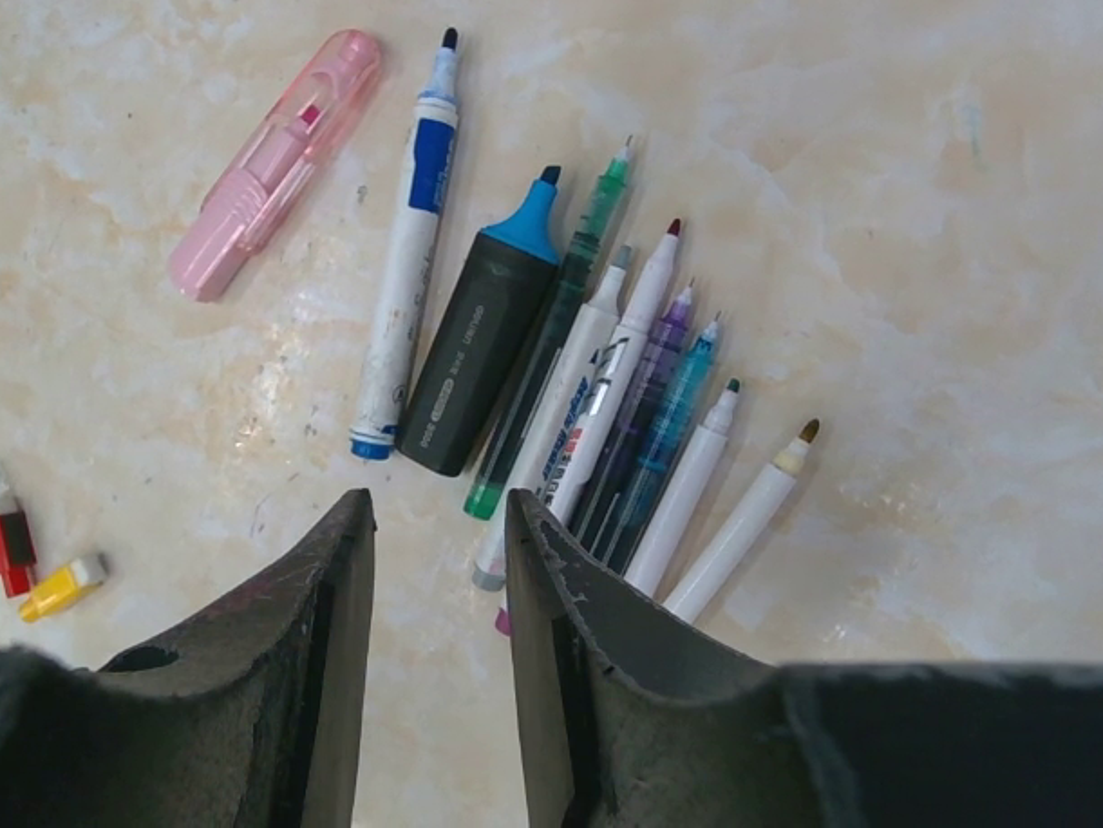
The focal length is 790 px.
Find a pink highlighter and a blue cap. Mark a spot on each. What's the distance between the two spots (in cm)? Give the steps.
Pink highlighter: at (304, 131), depth: about 26.4 cm
Blue cap: at (367, 449), depth: about 25.1 cm
Difference across the image: about 10.9 cm
Depth difference = 26.4 - 25.1 = 1.3 cm
Straight-line distance = sqrt(difference across the image^2 + depth difference^2) = sqrt(10.9^2 + 1.3^2) = 11.0 cm
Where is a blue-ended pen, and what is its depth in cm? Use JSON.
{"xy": [660, 447], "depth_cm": 22.4}
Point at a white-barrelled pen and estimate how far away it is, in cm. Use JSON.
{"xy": [762, 501], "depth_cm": 21.6}
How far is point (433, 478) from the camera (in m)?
0.26
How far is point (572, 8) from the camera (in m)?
0.24
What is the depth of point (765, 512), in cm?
21.6
